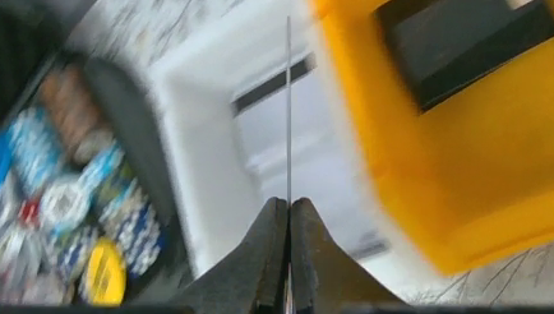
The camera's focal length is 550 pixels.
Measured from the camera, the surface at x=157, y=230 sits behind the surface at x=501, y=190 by 72 millimetres.
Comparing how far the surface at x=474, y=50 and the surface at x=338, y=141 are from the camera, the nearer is the surface at x=474, y=50.
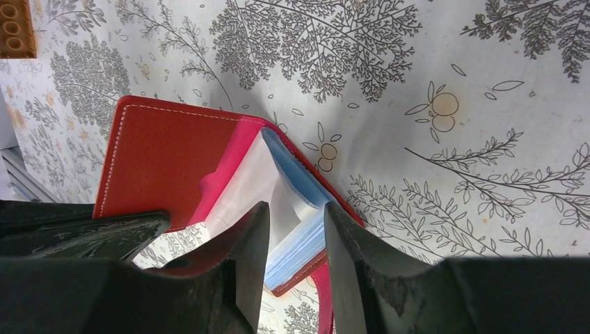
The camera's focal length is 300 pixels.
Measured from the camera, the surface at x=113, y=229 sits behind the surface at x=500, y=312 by 140 millimetres.
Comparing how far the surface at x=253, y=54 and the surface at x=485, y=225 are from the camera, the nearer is the surface at x=485, y=225.
